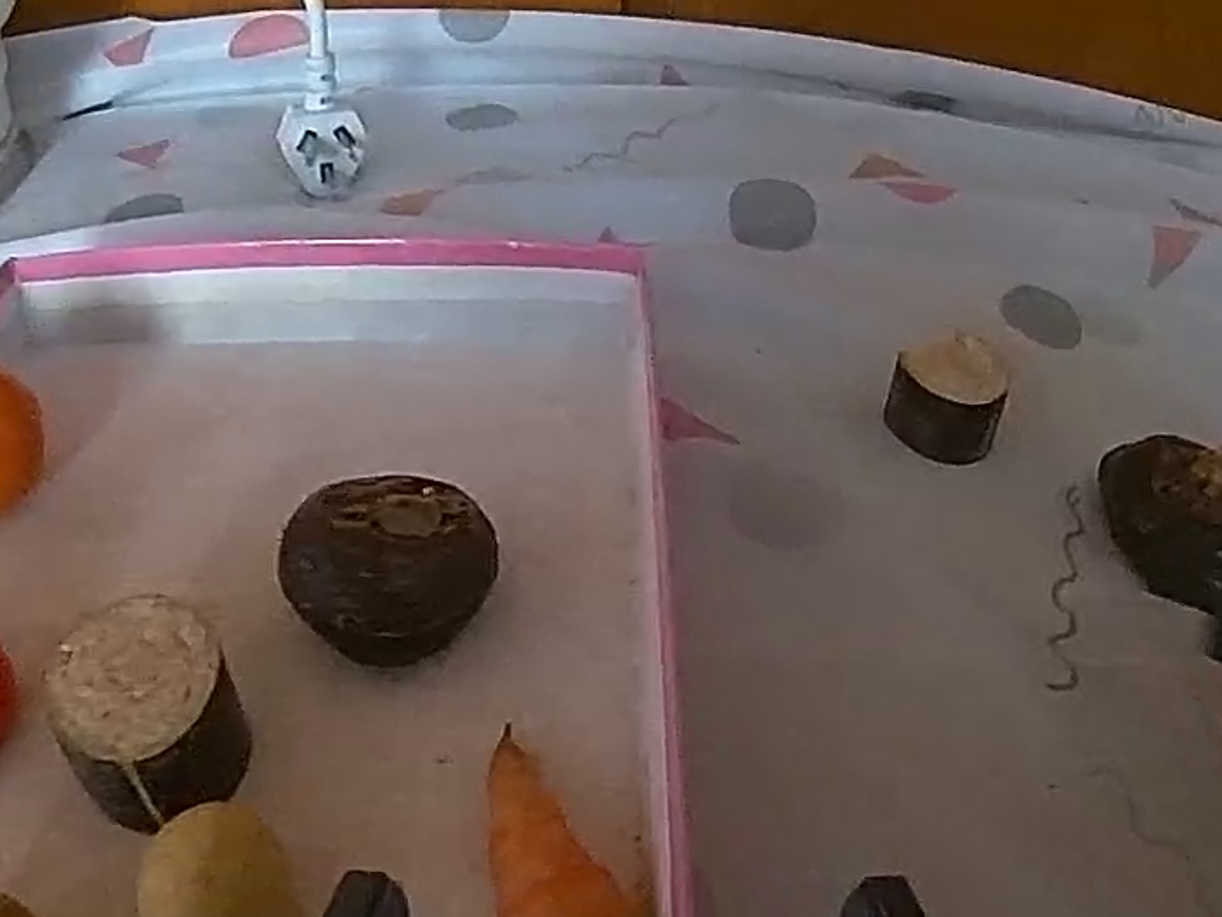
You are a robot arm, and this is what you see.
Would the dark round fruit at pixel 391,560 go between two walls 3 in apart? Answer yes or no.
Yes
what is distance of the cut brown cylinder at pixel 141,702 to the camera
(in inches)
6.6
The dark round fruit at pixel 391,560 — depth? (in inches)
7.8
